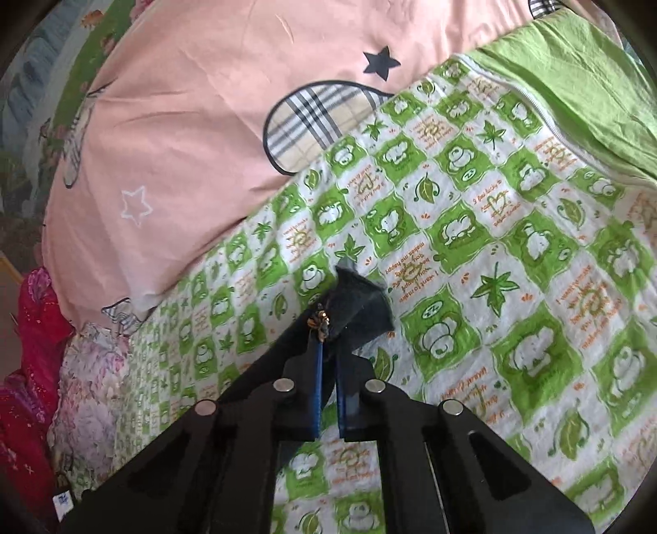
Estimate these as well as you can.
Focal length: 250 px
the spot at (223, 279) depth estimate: 30cm.
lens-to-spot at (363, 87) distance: 24cm.
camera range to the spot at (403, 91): 23cm.
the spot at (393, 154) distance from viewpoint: 22cm.
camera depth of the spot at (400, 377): 14cm.
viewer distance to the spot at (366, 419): 7cm.
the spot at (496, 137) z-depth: 16cm.
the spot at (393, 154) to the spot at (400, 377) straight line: 20cm.
